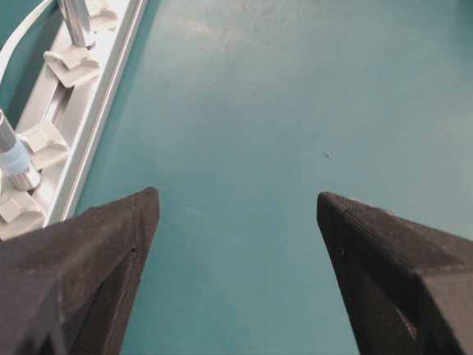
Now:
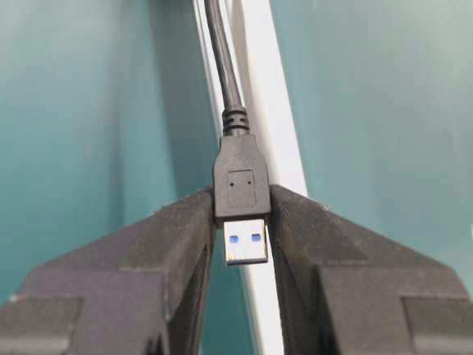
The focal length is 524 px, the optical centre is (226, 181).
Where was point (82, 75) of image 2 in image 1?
[448, 66]
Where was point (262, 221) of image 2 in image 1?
moved
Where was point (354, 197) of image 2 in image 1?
out of view
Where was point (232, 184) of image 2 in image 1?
out of view
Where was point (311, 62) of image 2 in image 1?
out of view
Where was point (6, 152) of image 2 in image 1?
[383, 98]
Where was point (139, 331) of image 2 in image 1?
on the gripper
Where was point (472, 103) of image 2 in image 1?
out of view
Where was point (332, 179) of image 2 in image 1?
out of view
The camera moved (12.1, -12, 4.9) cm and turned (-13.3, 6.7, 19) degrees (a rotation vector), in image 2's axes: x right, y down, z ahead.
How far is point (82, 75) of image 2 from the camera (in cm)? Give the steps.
In image 1: (448, 66)
Lens distortion: small
Without the rotation = (448, 66) rotated by (13.3, -6.7, -19) degrees = (325, -124)
Shift in x = 325 - 82 = 243 px
Pixels from centre = 325 - 226 = 99 px
Depth = (focal length * move right - pixels from centre * move ahead) / shift = (524 * 12.1 - 99 * 4.9) / 243 = (6340.4 - 485.1) / 243 = 5855.3 / 243 = 24.1 cm
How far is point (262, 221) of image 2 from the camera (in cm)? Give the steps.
In image 1: it moved, so can't triangulate
Estimated depth: about 13.7 cm
